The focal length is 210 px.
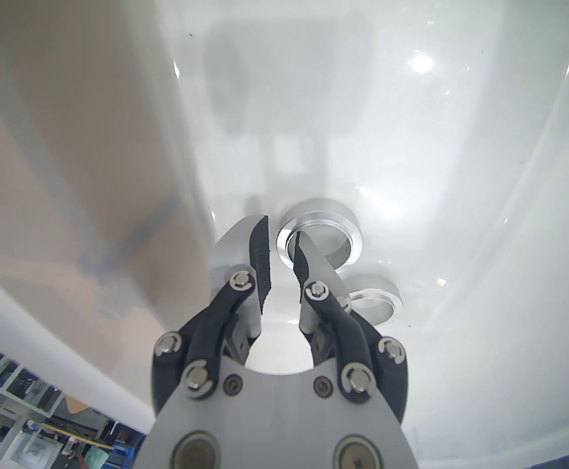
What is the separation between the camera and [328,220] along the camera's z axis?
119 millimetres

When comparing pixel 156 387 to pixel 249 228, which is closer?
pixel 156 387

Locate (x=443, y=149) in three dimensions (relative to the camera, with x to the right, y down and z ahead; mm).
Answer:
(79, -42, 97)

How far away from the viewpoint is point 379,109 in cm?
9.1

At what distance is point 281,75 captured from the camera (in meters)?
0.088

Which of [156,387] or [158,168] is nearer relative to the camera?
[156,387]

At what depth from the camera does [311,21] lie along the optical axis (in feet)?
0.249

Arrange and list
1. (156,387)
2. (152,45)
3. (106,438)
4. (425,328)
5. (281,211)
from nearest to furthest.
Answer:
(156,387) → (152,45) → (281,211) → (425,328) → (106,438)

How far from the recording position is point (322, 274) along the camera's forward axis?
0.323 feet

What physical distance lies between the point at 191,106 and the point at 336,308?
0.110m

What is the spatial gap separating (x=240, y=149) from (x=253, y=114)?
0.018m

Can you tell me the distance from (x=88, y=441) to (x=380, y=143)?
174.88 inches

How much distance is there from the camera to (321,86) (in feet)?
0.290

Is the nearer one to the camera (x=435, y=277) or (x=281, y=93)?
(x=281, y=93)

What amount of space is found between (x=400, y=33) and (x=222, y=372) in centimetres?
13.5

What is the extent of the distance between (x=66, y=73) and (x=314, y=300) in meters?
0.110

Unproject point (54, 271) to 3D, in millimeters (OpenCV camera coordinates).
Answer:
(-62, 9, 55)

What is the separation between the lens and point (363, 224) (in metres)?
0.126

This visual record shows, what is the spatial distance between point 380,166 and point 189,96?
0.320 ft

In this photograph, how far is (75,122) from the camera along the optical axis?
0.061 m

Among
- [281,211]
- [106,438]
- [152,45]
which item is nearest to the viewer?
[152,45]

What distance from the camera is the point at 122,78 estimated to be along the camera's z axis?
0.076 metres

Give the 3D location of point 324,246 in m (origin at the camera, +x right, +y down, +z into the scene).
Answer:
(0.030, 0.006, 0.134)
